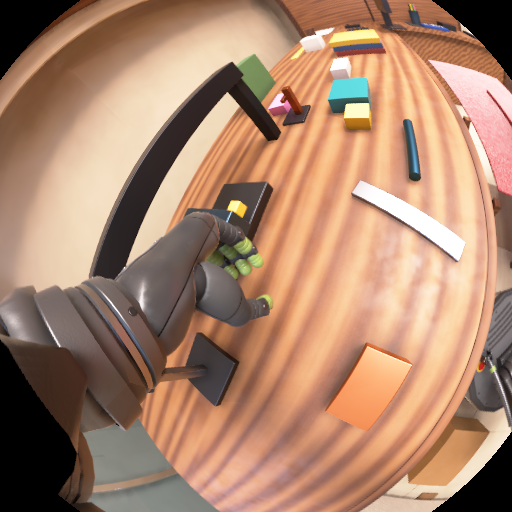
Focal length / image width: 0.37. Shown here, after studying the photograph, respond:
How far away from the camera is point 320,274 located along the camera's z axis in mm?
236

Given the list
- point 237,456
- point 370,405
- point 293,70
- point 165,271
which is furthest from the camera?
point 293,70

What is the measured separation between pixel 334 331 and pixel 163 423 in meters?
0.483

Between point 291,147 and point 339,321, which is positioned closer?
point 339,321

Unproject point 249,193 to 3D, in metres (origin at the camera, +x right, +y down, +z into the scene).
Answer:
(-0.012, -0.113, 0.326)

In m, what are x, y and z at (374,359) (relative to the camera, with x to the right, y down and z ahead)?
(0.120, 0.105, 0.143)

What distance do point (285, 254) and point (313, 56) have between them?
0.990 metres

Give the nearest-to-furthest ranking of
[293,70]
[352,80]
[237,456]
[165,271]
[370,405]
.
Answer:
[165,271], [370,405], [237,456], [352,80], [293,70]

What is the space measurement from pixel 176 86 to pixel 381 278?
1.212m

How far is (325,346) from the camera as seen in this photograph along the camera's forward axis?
202mm

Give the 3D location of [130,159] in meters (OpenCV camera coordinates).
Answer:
(-0.579, -0.445, 0.646)

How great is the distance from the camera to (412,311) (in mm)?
156

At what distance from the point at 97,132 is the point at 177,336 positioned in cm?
95.8

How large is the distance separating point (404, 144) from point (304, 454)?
0.506 meters

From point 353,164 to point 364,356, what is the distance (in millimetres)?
278

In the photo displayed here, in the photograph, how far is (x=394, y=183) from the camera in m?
0.207

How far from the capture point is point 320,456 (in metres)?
0.137

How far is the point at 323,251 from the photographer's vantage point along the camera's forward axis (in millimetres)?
244

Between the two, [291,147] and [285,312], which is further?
[291,147]

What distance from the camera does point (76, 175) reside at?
18.49 inches

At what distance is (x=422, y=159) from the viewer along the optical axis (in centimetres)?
18.3

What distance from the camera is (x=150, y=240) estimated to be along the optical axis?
2.748 ft

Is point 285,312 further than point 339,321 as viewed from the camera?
Yes
